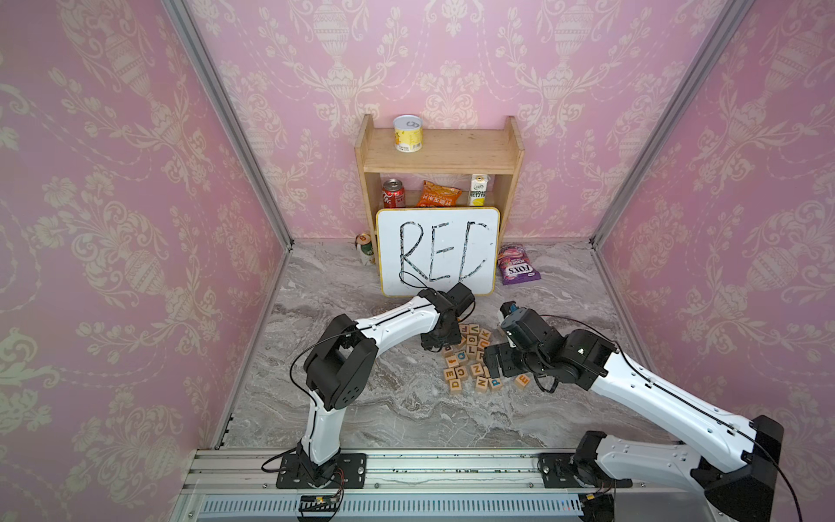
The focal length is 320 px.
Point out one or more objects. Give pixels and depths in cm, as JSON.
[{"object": "green white bottle", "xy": [364, 243], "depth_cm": 107.4}, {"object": "small milk carton", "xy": [479, 183], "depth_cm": 89.6}, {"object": "red soda can", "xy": [393, 190], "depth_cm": 91.3}, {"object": "orange snack bag", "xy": [432, 195], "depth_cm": 99.5}, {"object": "wooden shelf", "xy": [499, 153], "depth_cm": 84.2}, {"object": "purple candy bag", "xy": [516, 266], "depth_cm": 110.8}]
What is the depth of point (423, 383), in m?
0.892
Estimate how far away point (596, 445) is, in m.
0.647
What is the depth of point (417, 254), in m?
0.946
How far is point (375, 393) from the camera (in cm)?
87.1
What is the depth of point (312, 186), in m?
1.081
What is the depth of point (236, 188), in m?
0.937
